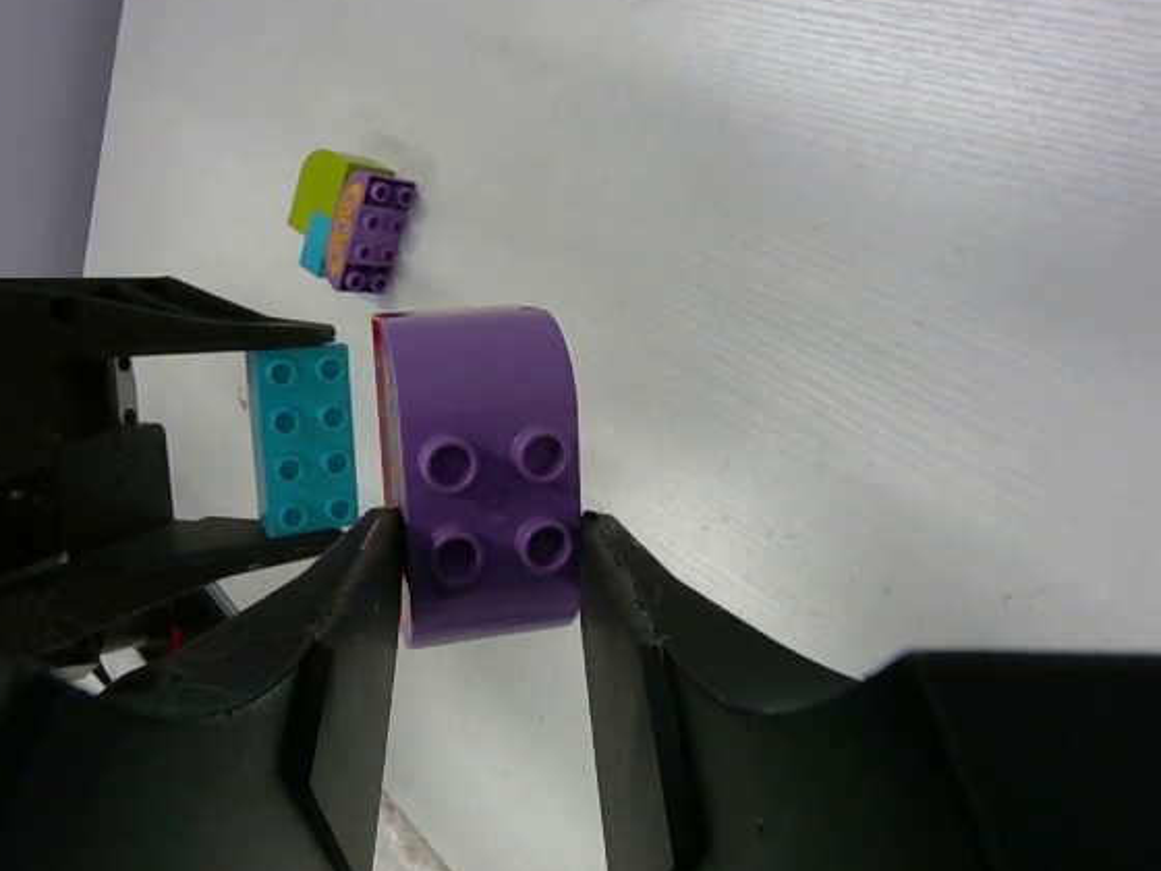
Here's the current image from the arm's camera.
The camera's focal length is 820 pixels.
Prompt: Give the true size of the square teal lego located at (301, 411) along its longest axis. (Unit: centimetres) Just the number.
Response: 6

Prompt: Say how far the square teal lego located at (301, 411) is from the purple lego located at (477, 384). (Unit: centimetres) Just the number.
Response: 15

Prompt: Looking at this photo, what's the depth of the purple lego located at (477, 384) (centimetres)? Just the number.
Response: 14

Prompt: In this image, is the square teal lego located at (301, 411) narrower than 5 centimetres?
Response: Yes

Prompt: Compute the depth of the square teal lego located at (301, 411) in camera coordinates. (Unit: centimetres) Just the number.
Response: 27

